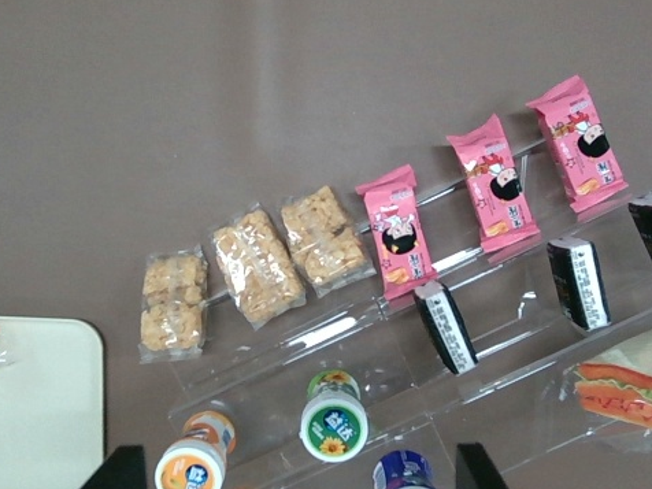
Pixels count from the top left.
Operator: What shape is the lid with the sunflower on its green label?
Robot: The lid is round.
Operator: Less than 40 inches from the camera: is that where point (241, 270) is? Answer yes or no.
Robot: Yes
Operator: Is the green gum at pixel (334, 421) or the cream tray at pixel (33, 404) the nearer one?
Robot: The green gum
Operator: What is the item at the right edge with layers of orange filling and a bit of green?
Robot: It looks like a wrapped sandwich.
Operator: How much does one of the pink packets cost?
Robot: Can't tell; no price is visible.
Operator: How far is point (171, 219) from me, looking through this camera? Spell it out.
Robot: Twenty-three inches
